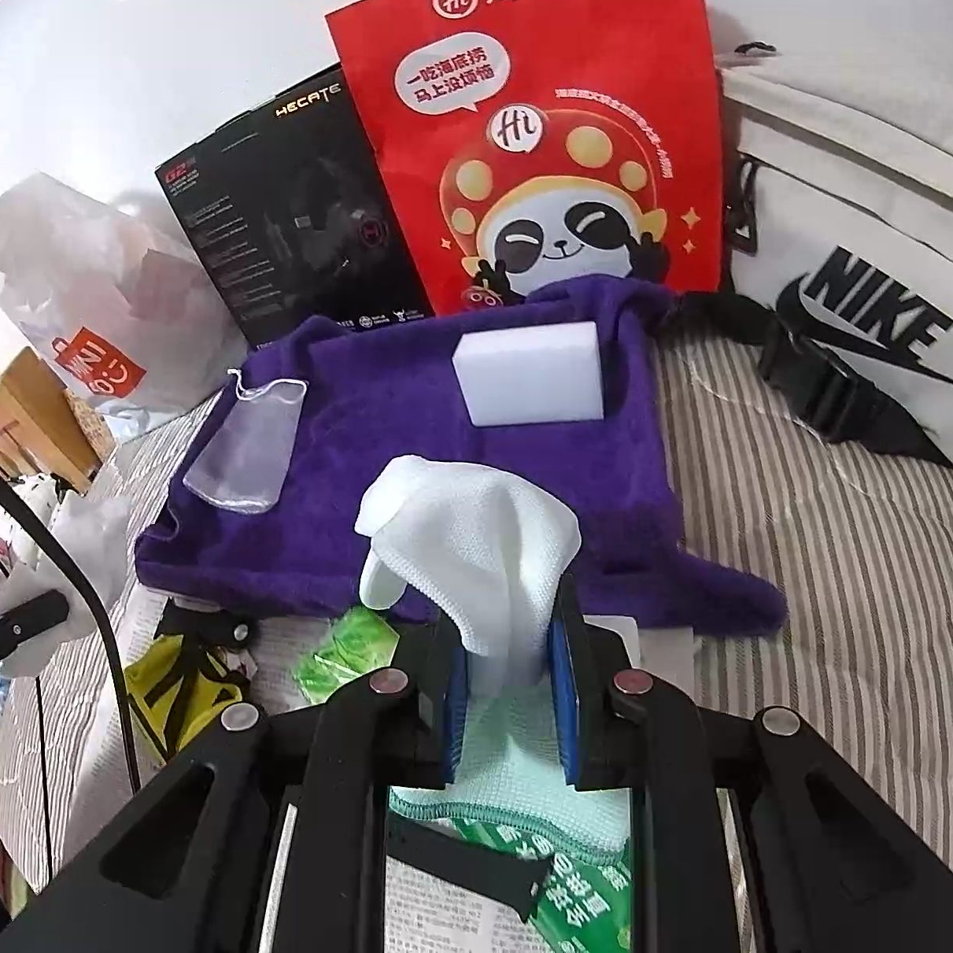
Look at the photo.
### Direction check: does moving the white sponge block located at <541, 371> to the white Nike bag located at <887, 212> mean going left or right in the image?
Right.

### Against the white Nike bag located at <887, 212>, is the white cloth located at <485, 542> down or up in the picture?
Down.

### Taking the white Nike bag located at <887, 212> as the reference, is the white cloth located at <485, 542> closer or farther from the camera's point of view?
Closer.

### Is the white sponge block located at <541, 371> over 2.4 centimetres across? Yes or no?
Yes.

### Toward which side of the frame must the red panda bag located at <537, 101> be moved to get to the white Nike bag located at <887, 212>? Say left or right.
Right.

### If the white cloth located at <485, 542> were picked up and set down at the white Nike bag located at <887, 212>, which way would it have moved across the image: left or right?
Right.

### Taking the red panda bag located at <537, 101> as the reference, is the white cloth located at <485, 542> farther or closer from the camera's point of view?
Closer.

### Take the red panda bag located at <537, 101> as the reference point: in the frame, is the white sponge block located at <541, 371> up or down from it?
Down.

